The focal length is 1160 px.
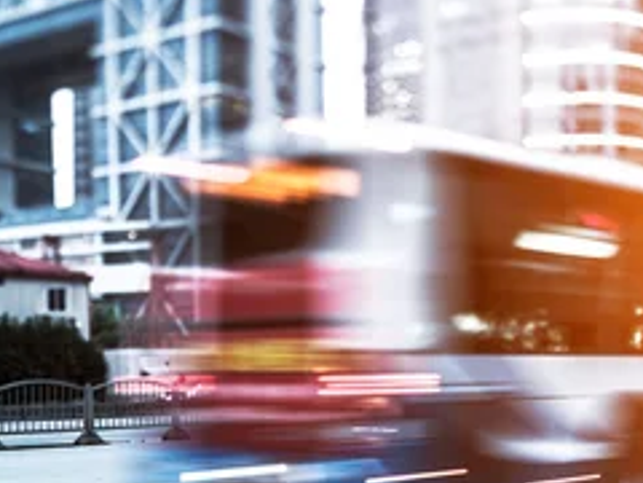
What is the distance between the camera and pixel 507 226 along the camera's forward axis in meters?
8.79

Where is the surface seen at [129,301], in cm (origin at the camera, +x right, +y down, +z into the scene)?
(-1307, 410, 7921)

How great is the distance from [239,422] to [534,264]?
8.45 ft

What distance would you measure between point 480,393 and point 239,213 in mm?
2226

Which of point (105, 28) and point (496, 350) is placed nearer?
point (496, 350)

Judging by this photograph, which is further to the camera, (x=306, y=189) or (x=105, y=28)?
(x=105, y=28)

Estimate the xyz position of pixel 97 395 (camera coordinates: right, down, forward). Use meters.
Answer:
(-4.33, 2.98, 22.50)

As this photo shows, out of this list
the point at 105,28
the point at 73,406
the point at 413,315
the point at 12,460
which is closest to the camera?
the point at 413,315

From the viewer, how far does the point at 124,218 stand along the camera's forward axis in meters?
6.79

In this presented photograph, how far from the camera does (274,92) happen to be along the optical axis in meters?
4.69

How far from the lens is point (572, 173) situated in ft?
31.2

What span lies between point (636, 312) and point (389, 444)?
2903mm

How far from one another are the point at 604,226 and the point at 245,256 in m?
3.11

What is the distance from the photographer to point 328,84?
4.75 m

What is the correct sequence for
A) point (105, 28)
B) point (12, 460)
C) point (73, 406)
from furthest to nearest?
1. point (73, 406)
2. point (12, 460)
3. point (105, 28)

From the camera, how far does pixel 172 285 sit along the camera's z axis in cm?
890

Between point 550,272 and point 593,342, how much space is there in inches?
30.9

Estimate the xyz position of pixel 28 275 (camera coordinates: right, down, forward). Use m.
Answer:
(-12.32, 1.40, 48.76)

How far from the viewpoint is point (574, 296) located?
931cm

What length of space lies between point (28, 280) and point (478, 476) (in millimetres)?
42628

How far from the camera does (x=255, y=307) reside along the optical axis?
852 centimetres

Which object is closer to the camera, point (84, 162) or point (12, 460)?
point (84, 162)

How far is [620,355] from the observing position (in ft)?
31.8
